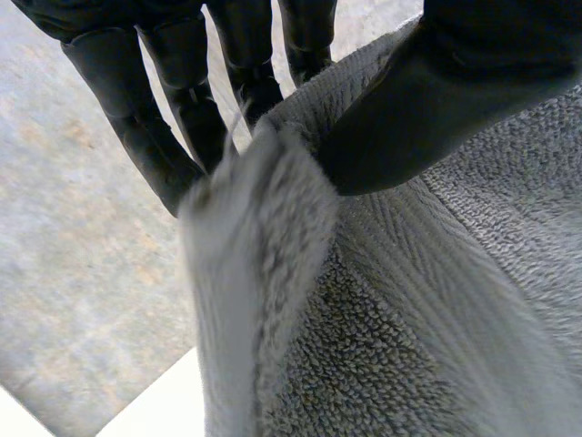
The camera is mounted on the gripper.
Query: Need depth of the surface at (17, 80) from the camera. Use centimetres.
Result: Looks like 55.6 centimetres.
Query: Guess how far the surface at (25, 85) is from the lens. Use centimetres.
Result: Around 55.9 centimetres.
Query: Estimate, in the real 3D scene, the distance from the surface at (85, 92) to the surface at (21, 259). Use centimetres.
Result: It's about 28.8 centimetres.
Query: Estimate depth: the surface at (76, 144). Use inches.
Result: It's about 22.8 inches away.
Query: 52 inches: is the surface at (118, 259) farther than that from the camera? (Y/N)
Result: N
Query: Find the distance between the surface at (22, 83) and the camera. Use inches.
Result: Close to 22.0 inches.
